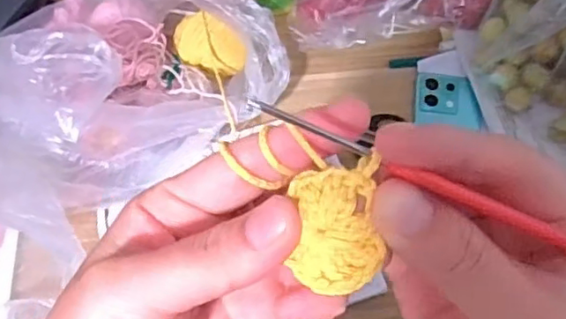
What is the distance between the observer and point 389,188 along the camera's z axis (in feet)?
0.53

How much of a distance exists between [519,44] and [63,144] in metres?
0.45

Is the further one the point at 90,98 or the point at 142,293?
the point at 90,98

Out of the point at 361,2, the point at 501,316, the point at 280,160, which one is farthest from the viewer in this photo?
the point at 361,2

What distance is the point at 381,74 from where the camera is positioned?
71.2 centimetres

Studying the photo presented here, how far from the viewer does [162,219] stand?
20.2cm

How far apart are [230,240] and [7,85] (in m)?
0.42

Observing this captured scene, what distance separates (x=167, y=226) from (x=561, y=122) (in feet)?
1.81

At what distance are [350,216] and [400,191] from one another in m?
0.01

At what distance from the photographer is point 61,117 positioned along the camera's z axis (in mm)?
473

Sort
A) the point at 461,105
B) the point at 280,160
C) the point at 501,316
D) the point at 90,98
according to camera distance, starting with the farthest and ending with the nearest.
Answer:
the point at 461,105 → the point at 90,98 → the point at 280,160 → the point at 501,316

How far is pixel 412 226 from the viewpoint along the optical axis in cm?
16.2

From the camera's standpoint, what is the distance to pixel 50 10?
2.086ft

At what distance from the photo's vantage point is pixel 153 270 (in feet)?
0.56

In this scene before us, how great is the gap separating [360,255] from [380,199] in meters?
0.02

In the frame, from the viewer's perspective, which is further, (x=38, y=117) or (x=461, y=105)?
(x=461, y=105)

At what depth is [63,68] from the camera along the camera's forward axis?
0.50 metres

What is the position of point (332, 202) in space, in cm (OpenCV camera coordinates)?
(1.4, 1.2, 16.4)

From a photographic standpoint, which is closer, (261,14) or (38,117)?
(38,117)

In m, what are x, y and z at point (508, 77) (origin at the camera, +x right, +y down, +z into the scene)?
(0.244, -0.089, 0.649)

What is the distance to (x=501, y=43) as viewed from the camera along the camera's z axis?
2.006 ft

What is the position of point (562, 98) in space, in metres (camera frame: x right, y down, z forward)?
(0.296, -0.065, 0.632)

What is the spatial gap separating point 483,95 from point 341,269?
1.823ft
